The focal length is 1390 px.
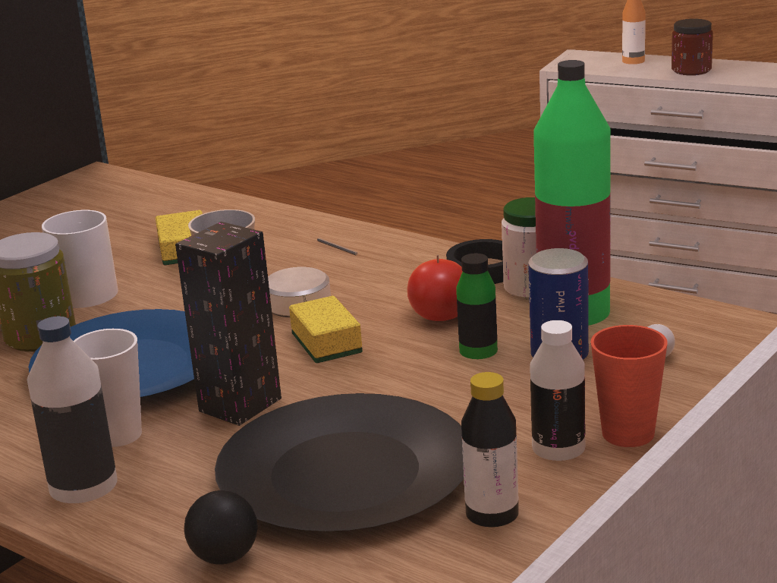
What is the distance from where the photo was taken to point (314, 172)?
4071 millimetres

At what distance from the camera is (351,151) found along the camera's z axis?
4.16 metres

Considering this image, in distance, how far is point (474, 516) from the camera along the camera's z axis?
130.7 centimetres

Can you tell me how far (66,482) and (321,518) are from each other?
0.864ft

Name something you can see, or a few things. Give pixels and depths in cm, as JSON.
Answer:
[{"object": "bottle", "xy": [575, 181], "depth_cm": 159.0}]

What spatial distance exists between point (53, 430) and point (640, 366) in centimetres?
57.6

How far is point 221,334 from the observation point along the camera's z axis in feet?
4.81

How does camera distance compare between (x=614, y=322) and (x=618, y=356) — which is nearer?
(x=618, y=356)

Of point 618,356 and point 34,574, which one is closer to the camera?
point 618,356

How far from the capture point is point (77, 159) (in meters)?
2.31

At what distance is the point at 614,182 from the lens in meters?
3.06

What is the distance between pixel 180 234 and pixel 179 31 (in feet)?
6.75

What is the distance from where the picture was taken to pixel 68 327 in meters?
1.34

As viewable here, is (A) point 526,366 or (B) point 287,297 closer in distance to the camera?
(A) point 526,366

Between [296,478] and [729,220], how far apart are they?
1814 mm

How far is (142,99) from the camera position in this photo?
12.797 ft

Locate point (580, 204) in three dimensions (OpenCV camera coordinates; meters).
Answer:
(0.220, -0.100, 1.602)

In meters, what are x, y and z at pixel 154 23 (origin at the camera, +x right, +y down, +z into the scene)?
(-0.643, -0.737, 3.829)
